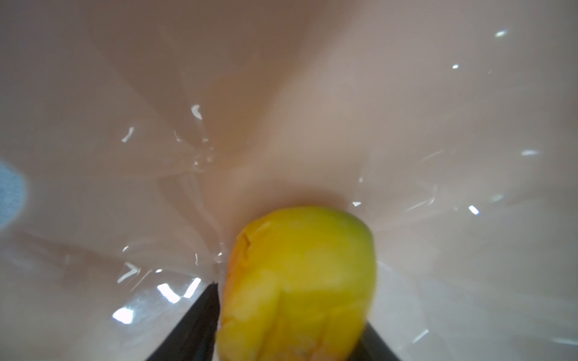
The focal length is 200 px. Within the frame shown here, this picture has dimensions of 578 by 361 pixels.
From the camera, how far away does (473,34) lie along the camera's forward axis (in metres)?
0.055

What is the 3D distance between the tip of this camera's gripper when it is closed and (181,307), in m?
0.045

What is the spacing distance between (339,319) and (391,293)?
4.8cm

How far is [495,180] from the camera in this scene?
70mm

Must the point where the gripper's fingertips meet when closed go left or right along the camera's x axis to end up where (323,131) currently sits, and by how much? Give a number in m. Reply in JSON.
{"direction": "right", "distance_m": 0.018}

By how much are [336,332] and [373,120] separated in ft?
0.214

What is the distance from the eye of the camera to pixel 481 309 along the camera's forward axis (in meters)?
0.085

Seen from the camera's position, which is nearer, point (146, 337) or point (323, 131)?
point (323, 131)

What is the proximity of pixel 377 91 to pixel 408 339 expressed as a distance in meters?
0.118

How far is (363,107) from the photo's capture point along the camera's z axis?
0.066 meters

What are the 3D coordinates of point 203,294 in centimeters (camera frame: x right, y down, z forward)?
(-2.9, 4.4, 8.5)

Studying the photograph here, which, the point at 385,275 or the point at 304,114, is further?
the point at 385,275

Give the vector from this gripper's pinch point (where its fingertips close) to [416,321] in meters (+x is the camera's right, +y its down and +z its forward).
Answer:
(0.071, 0.014, 0.005)

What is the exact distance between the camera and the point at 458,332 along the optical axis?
9.2 centimetres

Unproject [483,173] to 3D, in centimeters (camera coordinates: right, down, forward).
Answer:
(7.2, -0.2, 7.0)

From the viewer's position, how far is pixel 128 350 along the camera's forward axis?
9.9cm

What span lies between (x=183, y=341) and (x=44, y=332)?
6.8 cm

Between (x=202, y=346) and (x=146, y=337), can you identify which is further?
(x=146, y=337)

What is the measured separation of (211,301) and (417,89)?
0.334 feet

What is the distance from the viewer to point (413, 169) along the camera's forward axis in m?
0.073

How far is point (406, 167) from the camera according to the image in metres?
0.073

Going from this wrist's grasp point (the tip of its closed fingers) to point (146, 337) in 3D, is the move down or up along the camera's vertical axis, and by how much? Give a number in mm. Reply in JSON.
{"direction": "down", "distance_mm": 22}

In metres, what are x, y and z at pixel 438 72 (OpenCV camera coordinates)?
(0.049, -0.030, 0.060)

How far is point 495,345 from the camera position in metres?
0.086

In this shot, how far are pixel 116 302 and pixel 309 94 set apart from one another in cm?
11.5

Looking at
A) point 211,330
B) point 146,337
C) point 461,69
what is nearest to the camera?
point 461,69

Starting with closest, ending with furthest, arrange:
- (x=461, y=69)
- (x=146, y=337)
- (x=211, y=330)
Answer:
(x=461, y=69)
(x=211, y=330)
(x=146, y=337)
